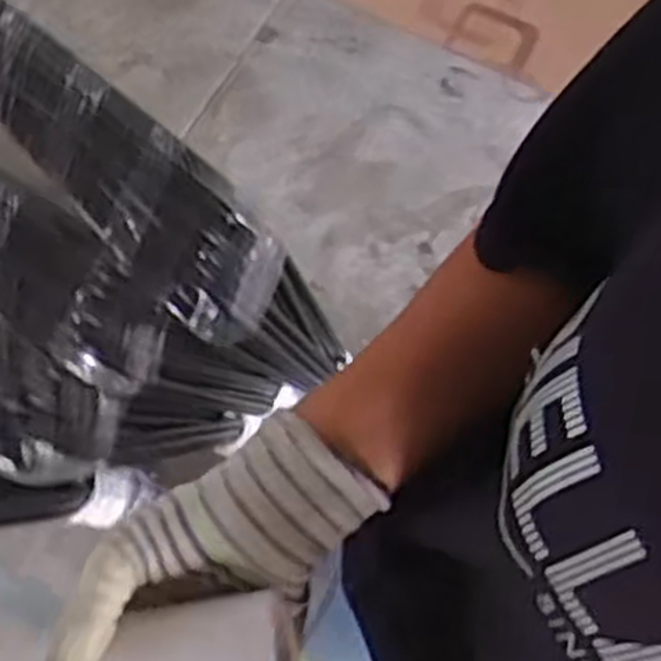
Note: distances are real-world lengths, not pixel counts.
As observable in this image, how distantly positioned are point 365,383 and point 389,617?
109 millimetres

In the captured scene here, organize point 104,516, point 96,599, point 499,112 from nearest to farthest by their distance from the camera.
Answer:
point 96,599 < point 104,516 < point 499,112

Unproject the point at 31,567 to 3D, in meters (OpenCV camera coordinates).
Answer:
(-0.398, 0.312, 1.364)

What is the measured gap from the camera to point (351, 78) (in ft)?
5.212

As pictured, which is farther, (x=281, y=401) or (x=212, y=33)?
(x=212, y=33)

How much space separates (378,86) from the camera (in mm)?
1586

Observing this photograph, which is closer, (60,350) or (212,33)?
(60,350)

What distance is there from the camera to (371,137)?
5.109ft

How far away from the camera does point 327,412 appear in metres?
0.423

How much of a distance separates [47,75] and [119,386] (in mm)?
210

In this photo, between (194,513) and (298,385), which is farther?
(298,385)

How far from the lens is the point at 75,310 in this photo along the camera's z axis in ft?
2.023

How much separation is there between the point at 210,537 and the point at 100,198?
0.977ft

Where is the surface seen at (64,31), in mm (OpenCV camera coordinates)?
(-456, -511, 1655)

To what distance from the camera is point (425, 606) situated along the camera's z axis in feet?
1.362

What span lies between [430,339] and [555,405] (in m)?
0.139

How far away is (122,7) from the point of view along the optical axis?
5.368 ft

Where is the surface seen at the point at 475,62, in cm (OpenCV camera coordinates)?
(23.5, -43.4, 159.5)

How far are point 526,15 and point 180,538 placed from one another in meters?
1.391

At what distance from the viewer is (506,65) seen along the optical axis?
1595 mm

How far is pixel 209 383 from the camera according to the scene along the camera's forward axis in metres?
0.926

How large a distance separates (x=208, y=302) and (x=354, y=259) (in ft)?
2.798

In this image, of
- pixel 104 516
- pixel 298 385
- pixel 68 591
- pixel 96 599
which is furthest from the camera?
pixel 68 591
